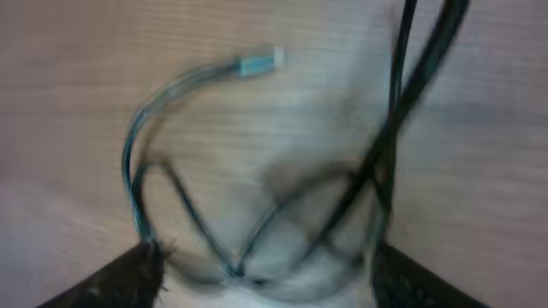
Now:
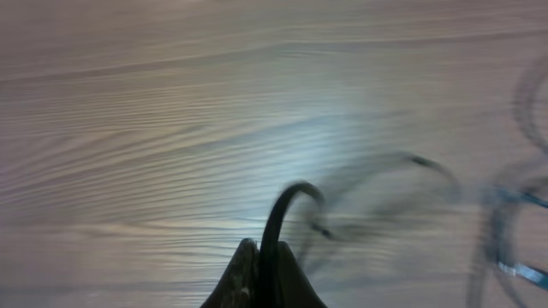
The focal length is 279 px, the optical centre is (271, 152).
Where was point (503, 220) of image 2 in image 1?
out of view
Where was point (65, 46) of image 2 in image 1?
out of view
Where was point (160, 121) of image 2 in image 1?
[139, 37]
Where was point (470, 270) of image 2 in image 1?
out of view
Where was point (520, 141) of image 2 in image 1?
out of view
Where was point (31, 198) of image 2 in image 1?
out of view
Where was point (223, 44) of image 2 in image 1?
out of view
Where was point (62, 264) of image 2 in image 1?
out of view
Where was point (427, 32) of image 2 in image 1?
out of view
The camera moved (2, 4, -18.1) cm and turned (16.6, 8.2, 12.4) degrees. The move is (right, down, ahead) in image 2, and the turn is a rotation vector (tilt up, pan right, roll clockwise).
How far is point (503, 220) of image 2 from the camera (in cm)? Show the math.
Same point in image 1: out of view, so can't triangulate
Estimated depth ≈ 30.7 cm
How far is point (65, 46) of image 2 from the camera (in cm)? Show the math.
Same point in image 1: out of view, so can't triangulate
Estimated depth ≈ 39.7 cm
